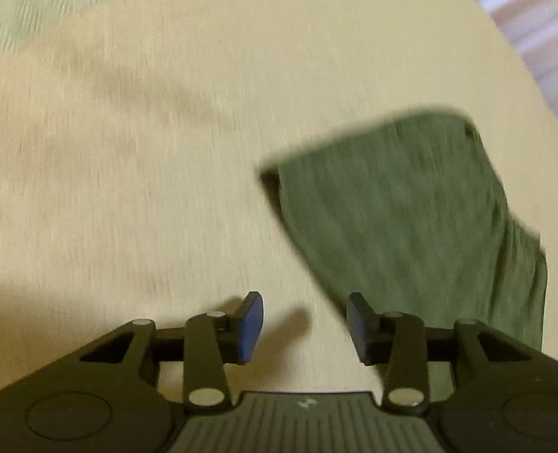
Input: Check: pixel (103, 321) nearer than 9 centimetres to camera?
Output: No.
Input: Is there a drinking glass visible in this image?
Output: No, there is no drinking glass visible in the image.
Input: Guess how far pixel (249, 99) is from the lens. Answer in a sentence.
Output: The z-distance from the camera to pixel (249, 99) is 22.3 centimetres.
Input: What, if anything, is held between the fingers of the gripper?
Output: Nothing; the gripper is open
Input: Say the depth of the cream bed sheet seen at (153, 155). Answer in a sentence.
Output: The camera sees the cream bed sheet seen at (153, 155) at a depth of 17.8 centimetres.
Input: Which is closer to where the photo was taken from, pixel (208, 363) or pixel (311, 13)? Answer in a sentence.
Output: Looking at pixel (208, 363) and pixel (311, 13), what sits nearer the lens is pixel (208, 363).
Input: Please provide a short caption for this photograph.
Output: Green cloth on a beige fabric surface
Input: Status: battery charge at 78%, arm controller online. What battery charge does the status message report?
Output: 78%
